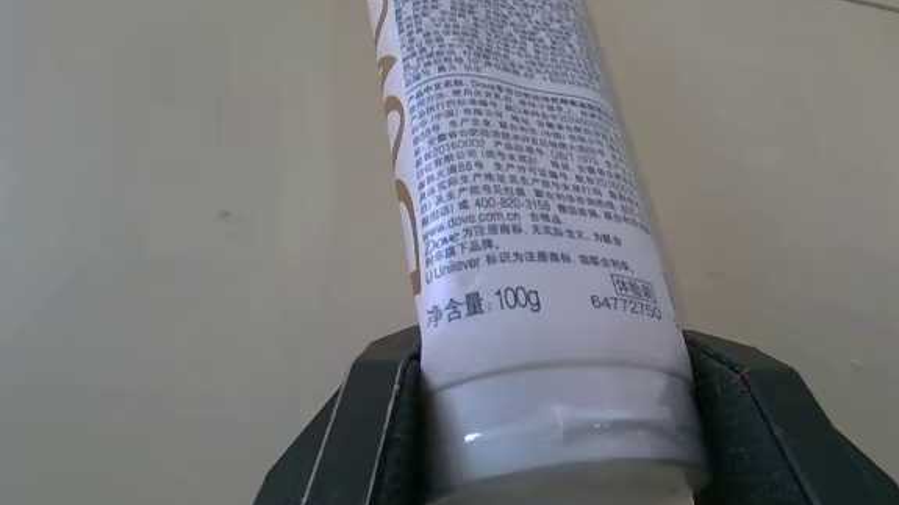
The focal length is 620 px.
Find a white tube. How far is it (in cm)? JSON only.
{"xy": [554, 360], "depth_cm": 7.3}
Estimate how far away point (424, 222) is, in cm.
8.9
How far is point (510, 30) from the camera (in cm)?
10.9
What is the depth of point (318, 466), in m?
0.064
